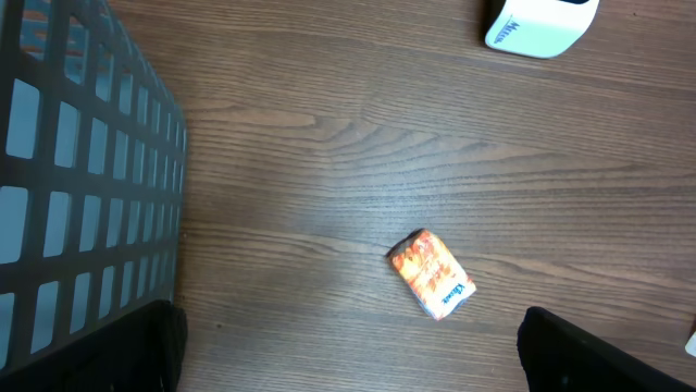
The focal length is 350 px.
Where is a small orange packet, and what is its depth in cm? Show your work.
Position in the image: (432, 271)
Edge pixels: (405, 240), (457, 307)
Size in the image = sqrt((457 - 405)^2 + (307 - 240)^2) = 85 px
Real size ≈ 8.2 cm
Depth = focal length * real size / size in the image = 350 * 8.2 / 85 = 33.8 cm
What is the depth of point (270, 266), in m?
0.353
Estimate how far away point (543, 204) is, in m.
0.383
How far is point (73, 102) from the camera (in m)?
0.148
